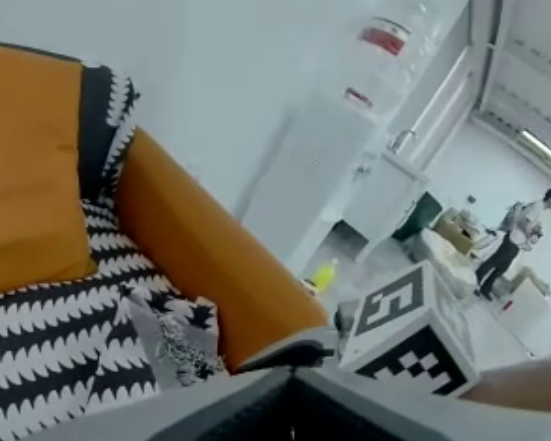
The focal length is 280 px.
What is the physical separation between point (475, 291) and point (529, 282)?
3.914ft

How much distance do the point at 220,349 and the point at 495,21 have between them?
12.863ft

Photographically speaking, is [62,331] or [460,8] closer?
[62,331]

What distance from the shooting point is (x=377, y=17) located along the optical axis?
32.91 inches

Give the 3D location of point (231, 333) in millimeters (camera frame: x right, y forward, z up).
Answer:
(-72, 432, -180)

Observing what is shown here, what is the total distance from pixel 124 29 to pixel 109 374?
656mm

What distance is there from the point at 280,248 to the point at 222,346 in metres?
0.691

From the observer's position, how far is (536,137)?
12.567 feet

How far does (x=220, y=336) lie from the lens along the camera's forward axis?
1.456 ft

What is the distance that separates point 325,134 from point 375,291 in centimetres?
84.6

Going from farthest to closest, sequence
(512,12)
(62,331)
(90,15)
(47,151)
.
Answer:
1. (512,12)
2. (90,15)
3. (47,151)
4. (62,331)

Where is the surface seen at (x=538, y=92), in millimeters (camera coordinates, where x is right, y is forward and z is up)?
(3829, 3002, 1932)

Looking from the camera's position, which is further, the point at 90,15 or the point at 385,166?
the point at 385,166

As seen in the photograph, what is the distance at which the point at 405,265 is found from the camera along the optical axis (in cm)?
262.7

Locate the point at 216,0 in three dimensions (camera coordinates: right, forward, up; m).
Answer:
(-0.154, 0.612, 0.555)

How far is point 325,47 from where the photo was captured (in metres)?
0.993

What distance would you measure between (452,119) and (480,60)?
115.6 centimetres

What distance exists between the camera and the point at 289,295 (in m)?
0.410

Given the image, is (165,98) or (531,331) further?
(531,331)

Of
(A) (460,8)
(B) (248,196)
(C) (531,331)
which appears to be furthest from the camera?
(C) (531,331)

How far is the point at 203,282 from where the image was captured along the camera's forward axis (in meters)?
0.459

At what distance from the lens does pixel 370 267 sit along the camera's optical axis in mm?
2112

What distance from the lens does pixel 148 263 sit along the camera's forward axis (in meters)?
0.516
